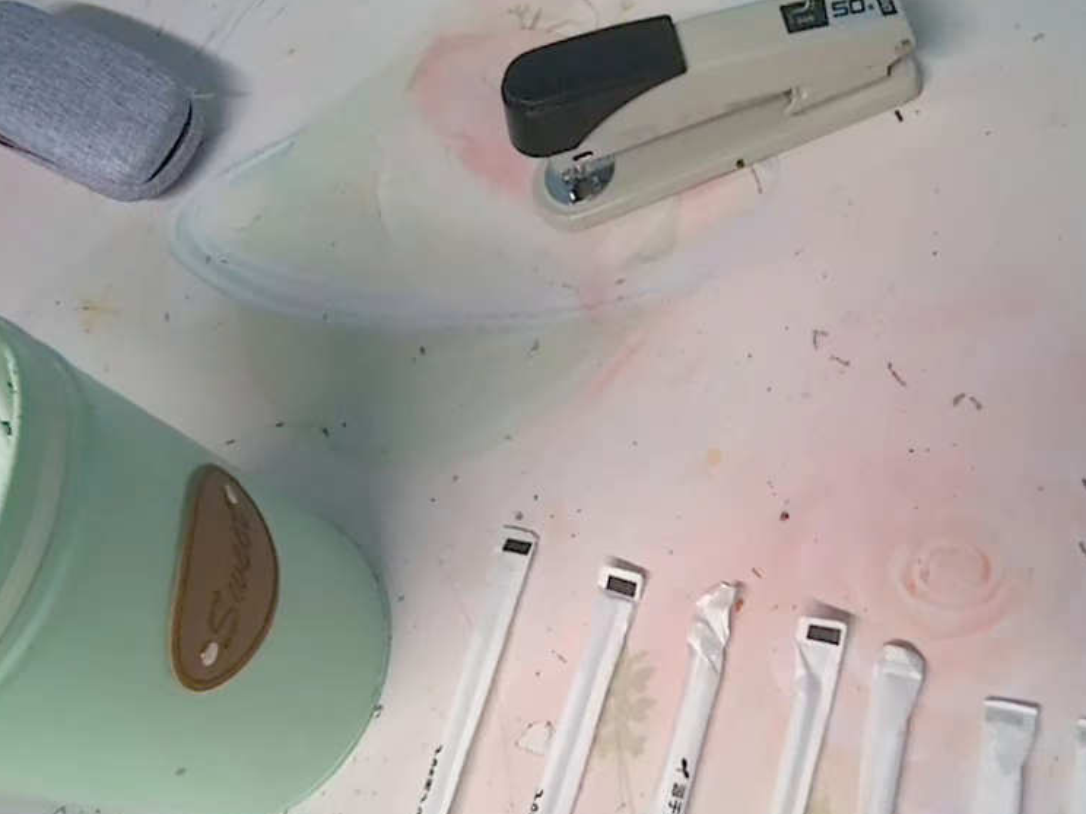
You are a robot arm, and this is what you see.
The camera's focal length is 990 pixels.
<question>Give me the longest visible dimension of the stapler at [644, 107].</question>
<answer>About 146 millimetres</answer>
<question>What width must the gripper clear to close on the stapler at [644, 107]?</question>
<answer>About 56 millimetres</answer>
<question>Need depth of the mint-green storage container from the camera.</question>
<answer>About 249 millimetres</answer>
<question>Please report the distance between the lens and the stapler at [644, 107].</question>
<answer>About 352 millimetres</answer>
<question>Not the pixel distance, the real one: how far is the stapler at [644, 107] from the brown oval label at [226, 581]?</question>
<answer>About 205 millimetres</answer>
